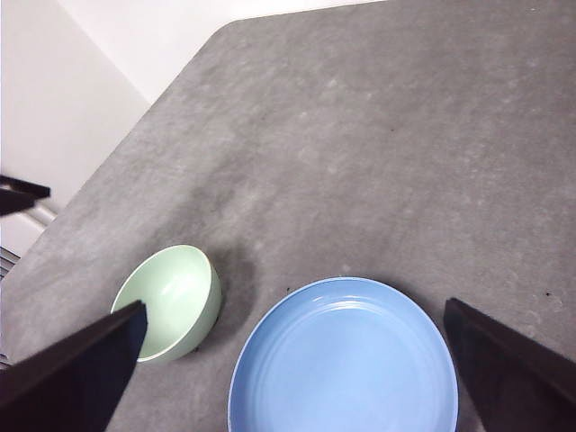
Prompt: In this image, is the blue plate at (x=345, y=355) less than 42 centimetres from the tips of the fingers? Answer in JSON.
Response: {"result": true}

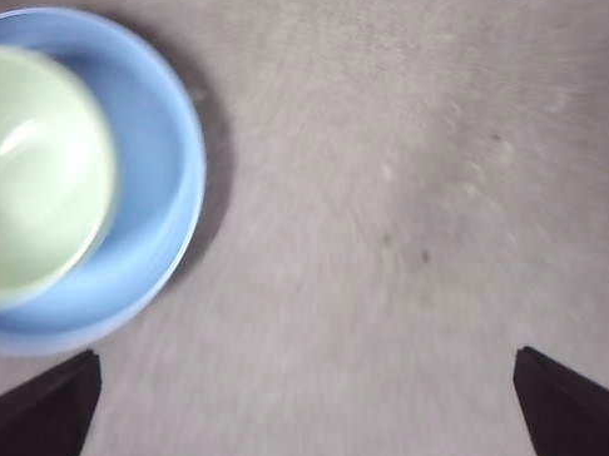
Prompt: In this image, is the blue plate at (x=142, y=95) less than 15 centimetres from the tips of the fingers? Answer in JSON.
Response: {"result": false}

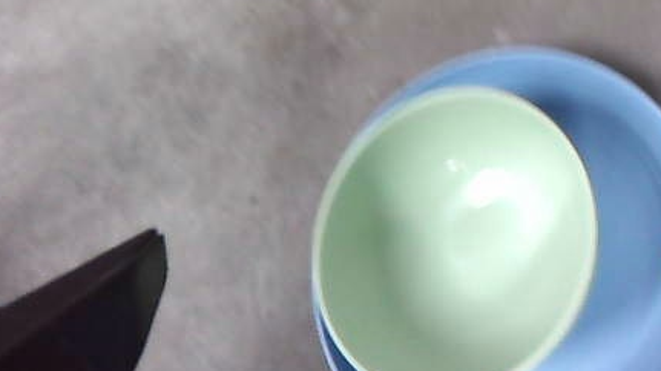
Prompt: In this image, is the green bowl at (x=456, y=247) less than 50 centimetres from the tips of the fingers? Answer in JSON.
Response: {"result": true}

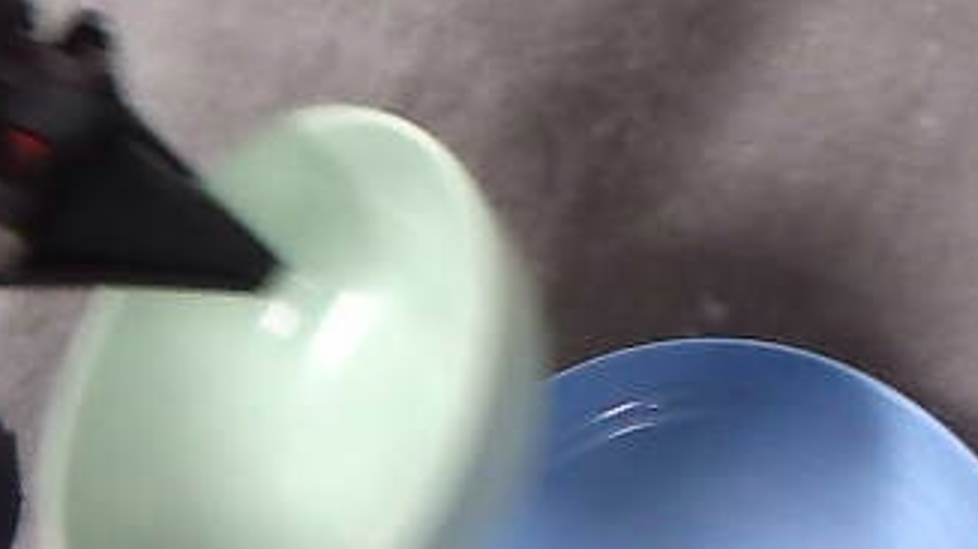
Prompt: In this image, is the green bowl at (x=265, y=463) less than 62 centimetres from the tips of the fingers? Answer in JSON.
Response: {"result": true}

